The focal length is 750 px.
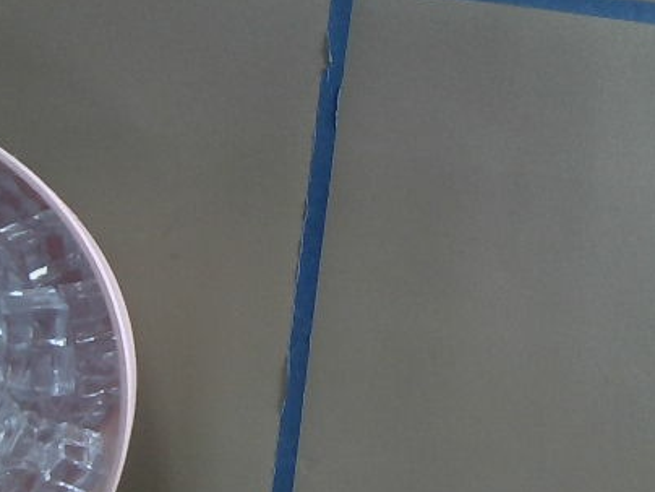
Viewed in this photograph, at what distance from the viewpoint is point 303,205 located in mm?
351

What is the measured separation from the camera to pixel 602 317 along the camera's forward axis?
0.35 metres

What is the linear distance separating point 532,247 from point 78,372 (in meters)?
0.21

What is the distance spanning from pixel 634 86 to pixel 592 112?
0.02 m

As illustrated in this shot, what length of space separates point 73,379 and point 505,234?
0.655 feet

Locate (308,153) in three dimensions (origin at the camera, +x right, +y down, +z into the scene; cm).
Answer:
(-0.9, -4.3, 35.1)

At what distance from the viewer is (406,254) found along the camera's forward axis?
0.35 meters

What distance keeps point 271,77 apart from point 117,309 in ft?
0.47

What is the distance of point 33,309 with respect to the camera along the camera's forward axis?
28.9 centimetres

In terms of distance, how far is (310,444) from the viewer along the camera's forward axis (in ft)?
1.15

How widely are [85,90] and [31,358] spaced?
0.423ft

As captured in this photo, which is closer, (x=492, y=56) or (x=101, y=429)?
(x=101, y=429)

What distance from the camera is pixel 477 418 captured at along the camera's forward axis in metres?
0.35

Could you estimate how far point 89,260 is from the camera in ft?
0.84

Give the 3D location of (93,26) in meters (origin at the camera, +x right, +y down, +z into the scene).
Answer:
(-0.107, -0.100, 0.351)

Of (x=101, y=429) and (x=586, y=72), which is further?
(x=586, y=72)

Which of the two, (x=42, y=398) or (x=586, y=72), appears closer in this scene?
(x=42, y=398)

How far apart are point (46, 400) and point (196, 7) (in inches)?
7.29

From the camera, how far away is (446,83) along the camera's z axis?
13.79 inches

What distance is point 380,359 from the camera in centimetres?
35.2

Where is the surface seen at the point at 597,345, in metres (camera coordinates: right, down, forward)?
(0.128, 0.047, 0.351)
